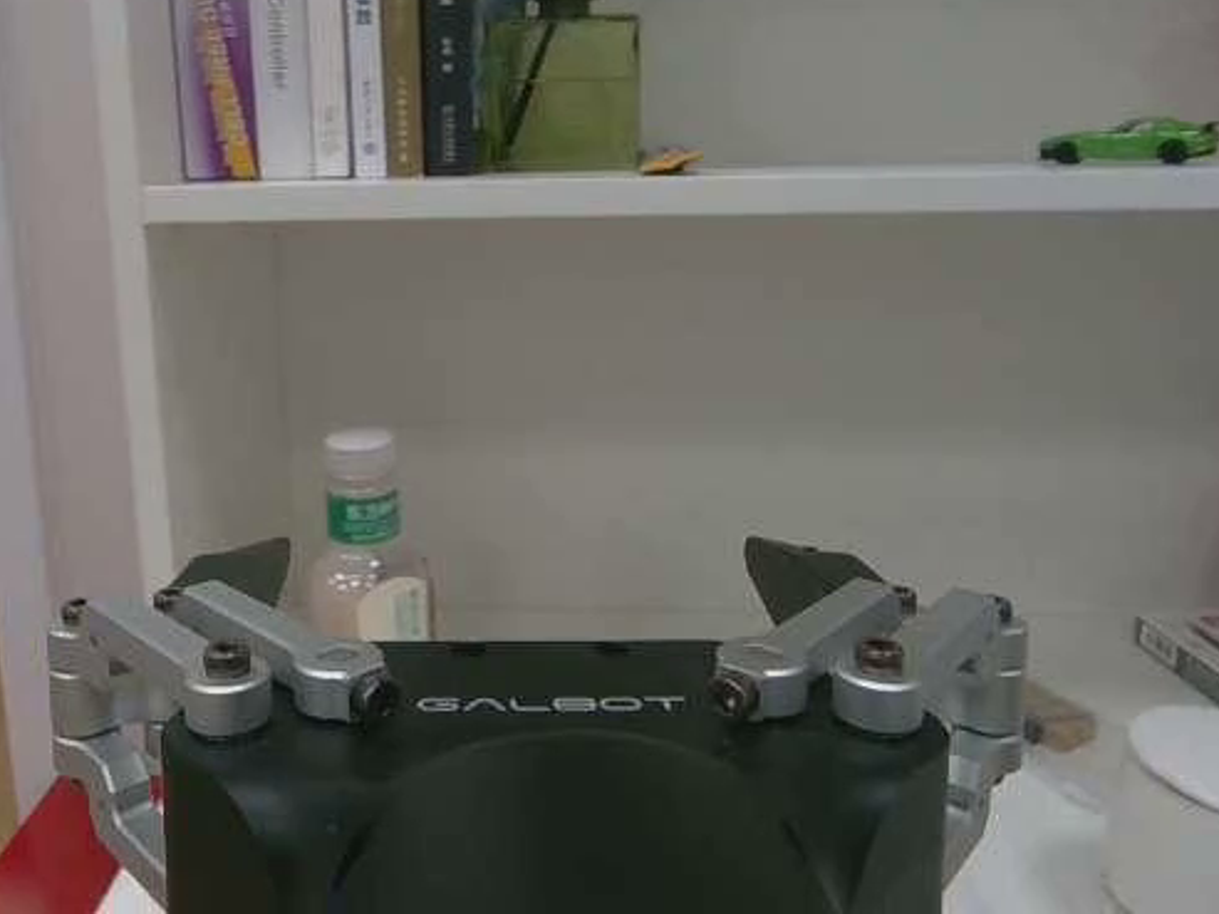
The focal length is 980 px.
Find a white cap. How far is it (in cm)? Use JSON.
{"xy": [358, 454], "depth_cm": 52.9}
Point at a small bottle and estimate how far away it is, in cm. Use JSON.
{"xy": [370, 590], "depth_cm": 53.1}
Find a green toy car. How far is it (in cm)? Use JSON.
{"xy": [1145, 139], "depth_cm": 50.8}
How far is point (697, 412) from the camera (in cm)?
72.6
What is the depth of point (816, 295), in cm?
70.3
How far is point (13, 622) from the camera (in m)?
0.806
